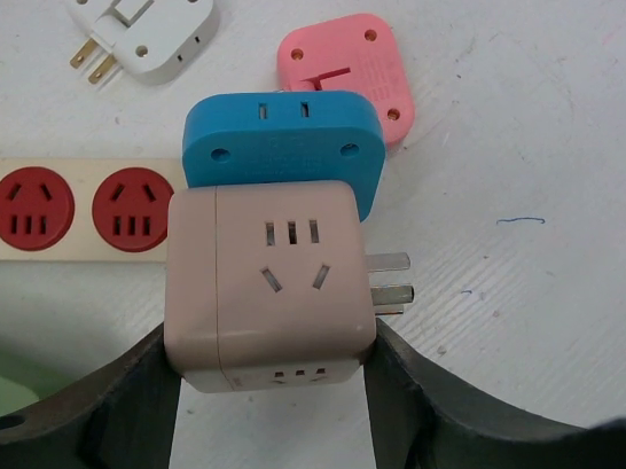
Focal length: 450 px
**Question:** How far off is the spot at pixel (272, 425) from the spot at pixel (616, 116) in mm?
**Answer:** 228

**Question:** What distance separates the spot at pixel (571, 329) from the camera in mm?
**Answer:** 216

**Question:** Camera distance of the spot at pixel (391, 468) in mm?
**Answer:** 101

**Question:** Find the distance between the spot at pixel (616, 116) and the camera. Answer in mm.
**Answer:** 227

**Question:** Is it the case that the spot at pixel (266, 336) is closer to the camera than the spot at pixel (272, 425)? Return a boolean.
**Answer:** true

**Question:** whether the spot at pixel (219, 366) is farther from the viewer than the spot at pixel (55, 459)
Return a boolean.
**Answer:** true

